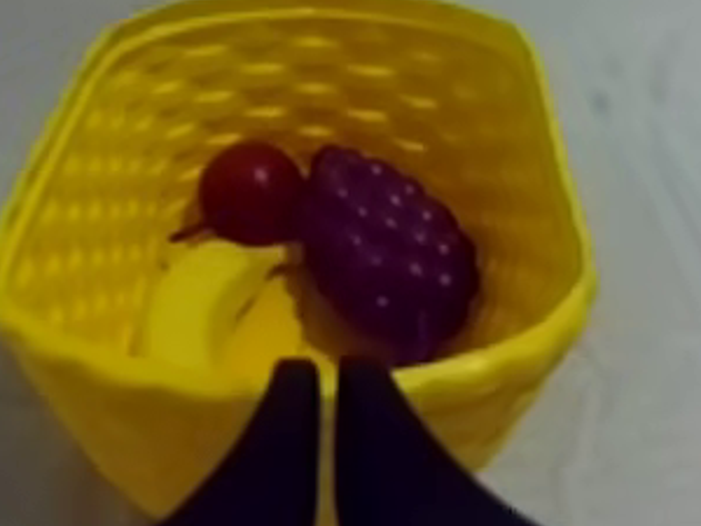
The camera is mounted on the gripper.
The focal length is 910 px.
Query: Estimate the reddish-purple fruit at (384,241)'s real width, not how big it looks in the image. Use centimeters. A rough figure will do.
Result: 6cm
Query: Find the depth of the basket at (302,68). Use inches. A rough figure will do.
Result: 16in
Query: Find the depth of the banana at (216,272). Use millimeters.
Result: 378mm
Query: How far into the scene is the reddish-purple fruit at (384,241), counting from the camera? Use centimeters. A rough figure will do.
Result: 36cm
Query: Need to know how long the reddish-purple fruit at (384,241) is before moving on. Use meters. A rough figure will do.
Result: 0.09m
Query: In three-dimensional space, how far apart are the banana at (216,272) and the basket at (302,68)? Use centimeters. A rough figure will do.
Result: 10cm
